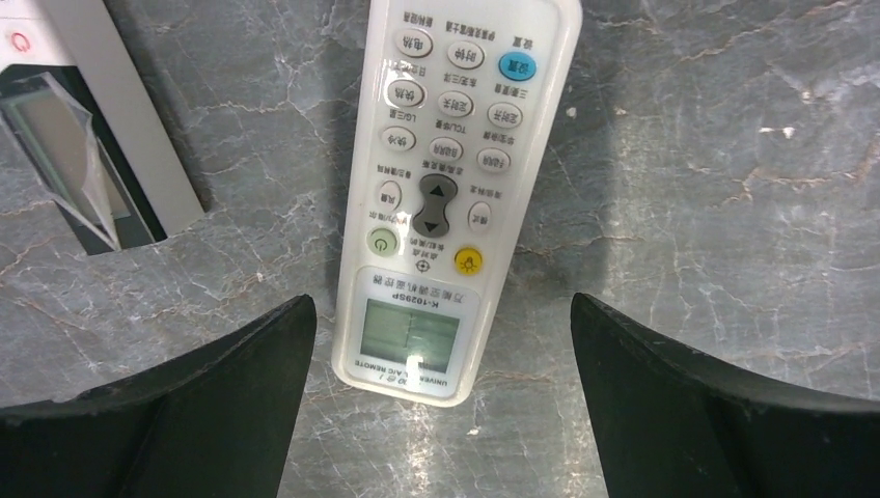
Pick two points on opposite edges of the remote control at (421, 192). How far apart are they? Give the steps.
Physical span ≈ 4.8 cm
Opposite edges: (351, 184), (526, 205)
Span in the image = √((526 - 351)² + (205 - 184)²) = 176 px
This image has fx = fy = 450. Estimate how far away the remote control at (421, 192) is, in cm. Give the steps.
Depth = focal length · physical span / span in the image = 450 · 4.8 / 176 = 12.3 cm
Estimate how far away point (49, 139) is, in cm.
12.2
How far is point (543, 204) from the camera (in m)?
0.142
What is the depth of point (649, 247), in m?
0.144
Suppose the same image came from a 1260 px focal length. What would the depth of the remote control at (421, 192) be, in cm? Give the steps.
Depth = focal length · physical span / span in the image = 1260 · 4.8 / 176 = 34.4 cm
